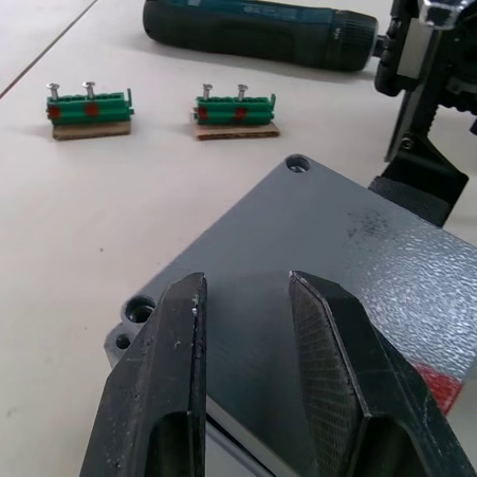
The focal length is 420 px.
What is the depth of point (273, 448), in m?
0.085
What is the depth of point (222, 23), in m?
0.296
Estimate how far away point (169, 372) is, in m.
0.063
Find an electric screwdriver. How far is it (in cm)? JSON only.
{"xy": [305, 36], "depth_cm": 29.3}
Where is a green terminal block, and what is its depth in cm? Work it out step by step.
Pixel: (241, 110)
Opposite edges: (197, 104), (274, 104)
Apparent size = 274 - 197 = 77 px
Actual size ~ 4.6 cm
Distance from the camera = focal length * actual size / apparent size = 420 * 4.6 / 77 = 25.1 cm
